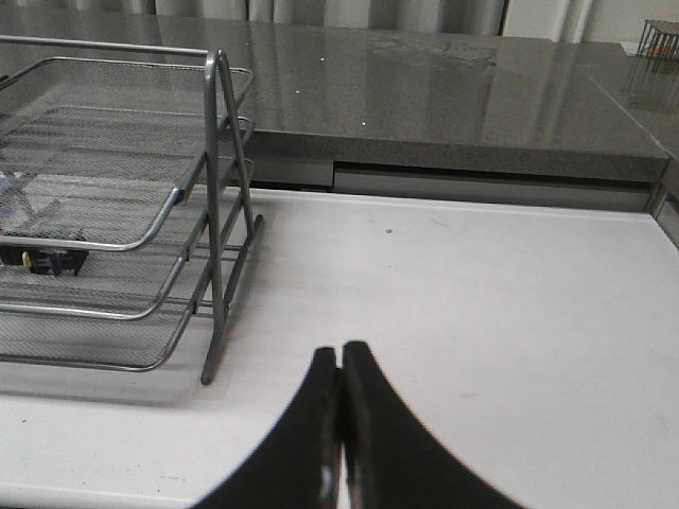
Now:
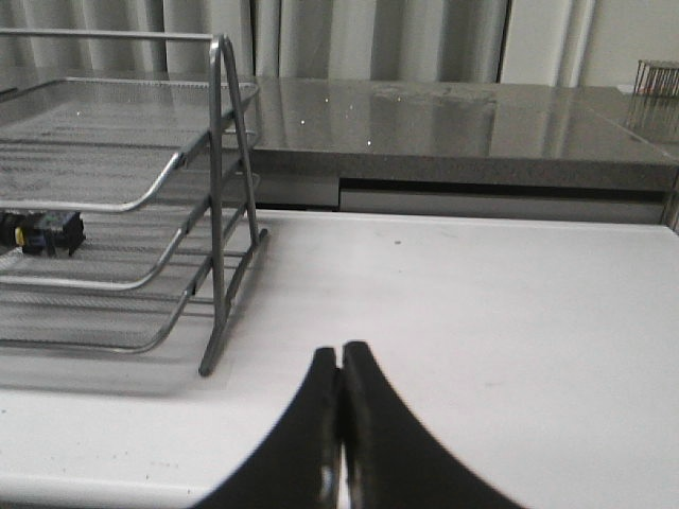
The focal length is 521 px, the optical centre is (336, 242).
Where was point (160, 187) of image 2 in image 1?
[160, 225]
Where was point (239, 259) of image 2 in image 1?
[236, 253]
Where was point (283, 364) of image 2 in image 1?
[279, 370]
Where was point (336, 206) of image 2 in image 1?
[330, 186]
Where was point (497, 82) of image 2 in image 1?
[499, 34]
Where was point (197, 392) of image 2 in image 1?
[200, 402]
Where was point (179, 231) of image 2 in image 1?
[179, 260]
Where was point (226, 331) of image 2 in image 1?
[225, 335]
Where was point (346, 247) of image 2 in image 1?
[339, 236]
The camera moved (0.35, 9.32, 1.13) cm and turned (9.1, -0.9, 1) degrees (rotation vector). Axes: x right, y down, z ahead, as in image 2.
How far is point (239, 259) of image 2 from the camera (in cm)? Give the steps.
Same point in image 1: (236, 253)
Lens distortion: small
With the camera's turn undone = (236, 253) rotated by (-9.1, 0.9, -1) degrees = (244, 338)
Parallax in y = 338 − 259 = 79 px
Pixels from centre = 338 − 242 = 96 px
Depth = (focal length × move down − pixels from centre × move ahead) ÷ parallax = (521 × 9.32 − 96 × 1.13) ÷ 79 = (4855.72 − 108.48) ÷ 79 = 4747.24 ÷ 79 = 60.1 cm
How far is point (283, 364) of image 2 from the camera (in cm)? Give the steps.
Same point in image 1: (279, 370)
Lens distortion: small
With the camera's turn undone = (279, 370) rotated by (-9.1, 0.9, -1) degrees = (288, 463)
Parallax in y = 463 − 364 = 99 px
Pixels from centre = 463 − 242 = 221 px
Depth = (focal length × move down − pixels from centre × move ahead) ÷ parallax = (521 × 9.32 − 221 × 1.13) ÷ 99 = (4855.72 − 249.73) ÷ 99 = 4605.99 ÷ 99 = 46.5 cm
